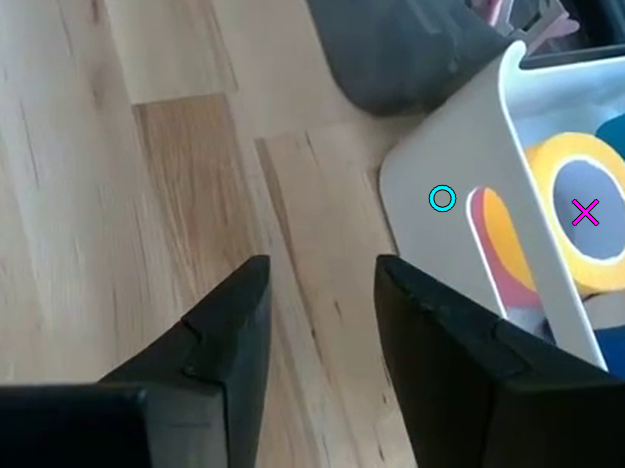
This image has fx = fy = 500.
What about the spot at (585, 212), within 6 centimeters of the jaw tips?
no
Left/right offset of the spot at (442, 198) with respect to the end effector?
4.7 centimeters right
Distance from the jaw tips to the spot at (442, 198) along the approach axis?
7.1 centimeters
